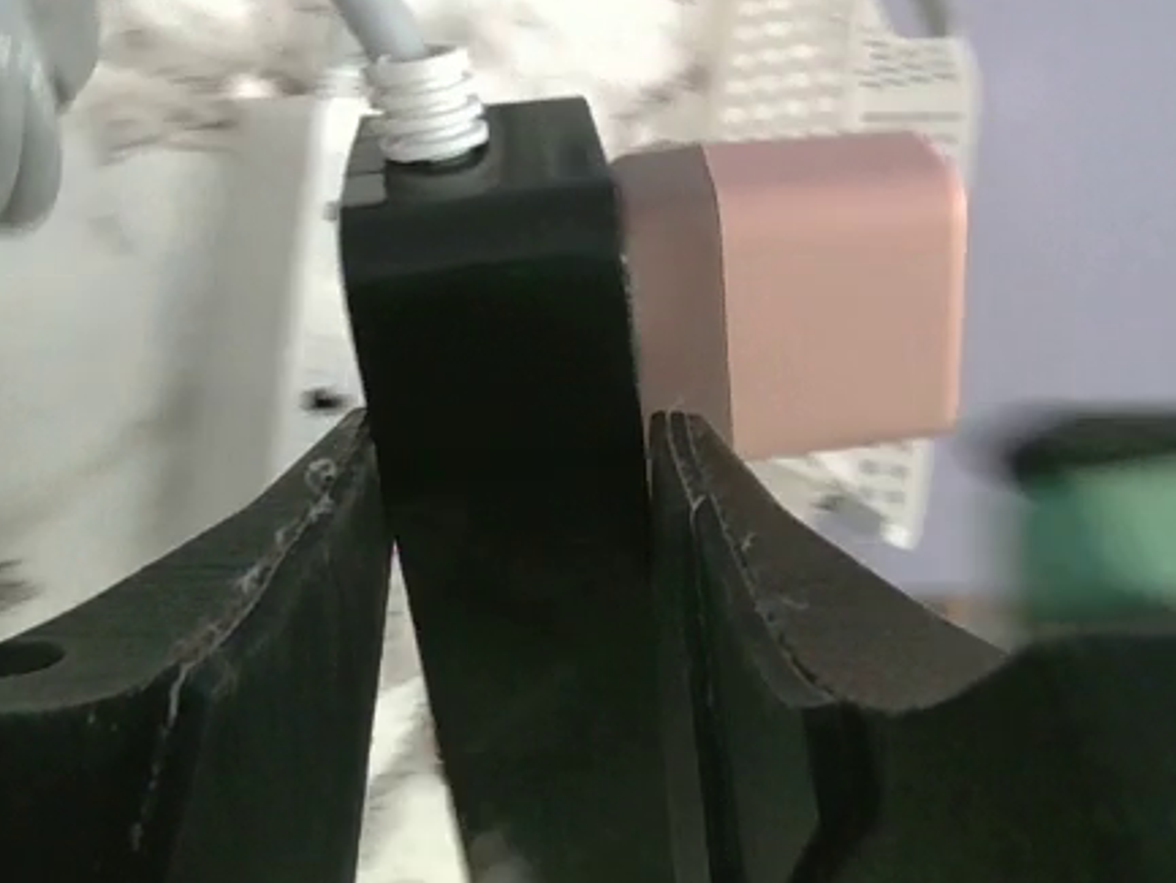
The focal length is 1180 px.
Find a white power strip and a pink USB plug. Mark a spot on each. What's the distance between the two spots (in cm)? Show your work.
White power strip: at (275, 368), depth ≈ 29.3 cm
Pink USB plug: at (794, 235), depth ≈ 14.6 cm
Offset in the image plane ≈ 10.7 cm
Depth offset = 29.3 - 14.6 = 14.7 cm
Total distance = √(offset in the image plane² + depth offset²) = √(10.7² + 14.7²) = 18.2 cm
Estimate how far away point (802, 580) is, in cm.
9.0
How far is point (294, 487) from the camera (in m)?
0.113
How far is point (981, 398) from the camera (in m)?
0.749
